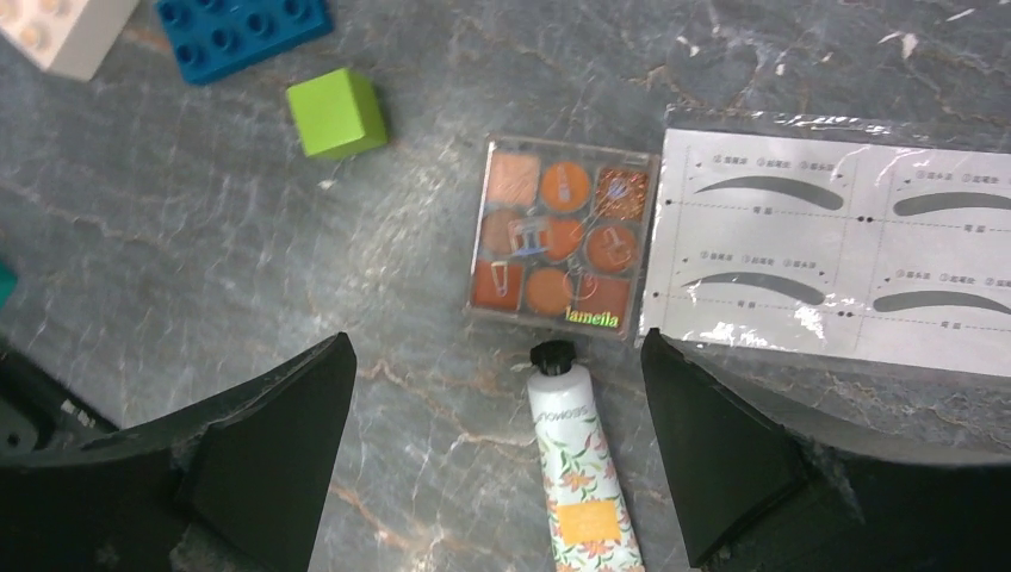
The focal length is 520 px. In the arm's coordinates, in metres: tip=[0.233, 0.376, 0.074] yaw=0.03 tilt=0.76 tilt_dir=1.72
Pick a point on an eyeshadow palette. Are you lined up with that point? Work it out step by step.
Eyeshadow palette: pixel (566, 199)
Spot straight below the gripper: (517, 309)
Offset right in the picture: about 0.020 m
Offset up in the picture: about 0.043 m
Picture right, in the arm's axes = (cos(yaw), sin(yaw)) = (cos(0.03), sin(0.03)) = (1.000, 0.030)
Picture up, in the arm's axes = (-sin(yaw), cos(yaw)) = (-0.030, 1.000)
Move = offset right * picture right + offset up * picture up = 0.020 * (1.000, 0.030) + 0.043 * (-0.030, 1.000) = (0.019, 0.044) m
Target = tip + move = (0.233, 0.376) + (0.019, 0.044) = (0.252, 0.420) m
Distance to move = sqrt(0.019^2 + 0.044^2) = 0.048 m
Lined up (within 0.02 m)? 0.048 >= 0.02, so no
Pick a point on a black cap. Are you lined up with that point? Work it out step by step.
Black cap: pixel (552, 356)
Spot straight below the gripper: (517, 309)
Offset right in the picture: about 0.016 m
Offset up in the picture: about -0.015 m
Picture right, in the arm's axes = (cos(yaw), sin(yaw)) = (cos(0.03), sin(0.03)) = (1.000, 0.030)
Picture up, in the arm's axes = (-sin(yaw), cos(yaw)) = (-0.030, 1.000)
Move = offset right * picture right + offset up * picture up = 0.016 * (1.000, 0.030) + (-0.015) * (-0.030, 1.000) = (0.016, -0.015) m
Target = tip + move = (0.233, 0.376) + (0.016, -0.015) = (0.249, 0.361) m
Distance to move = sqrt(0.016^2 + (-0.015)^2) = 0.022 m
Lined up (within 0.02 m)? 0.022 >= 0.02, so no
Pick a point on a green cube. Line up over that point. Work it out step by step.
Green cube: pixel (335, 106)
Spot straight below the gripper: (517, 309)
Offset right in the picture: about -0.063 m
Offset up in the picture: about 0.077 m
Picture right, in the arm's axes = (cos(yaw), sin(yaw)) = (cos(0.03), sin(0.03)) = (1.000, 0.030)
Picture up, in the arm's axes = (-sin(yaw), cos(yaw)) = (-0.030, 1.000)
Move = offset right * picture right + offset up * picture up = -0.063 * (1.000, 0.030) + 0.077 * (-0.030, 1.000) = (-0.065, 0.075) m
Target = tip + move = (0.233, 0.376) + (-0.065, 0.075) = (0.168, 0.451) m
Distance to move = sqrt((-0.065)^2 + 0.075^2) = 0.099 m
Lined up to begin with (within 0.02 m)? 0.099 >= 0.02, so no
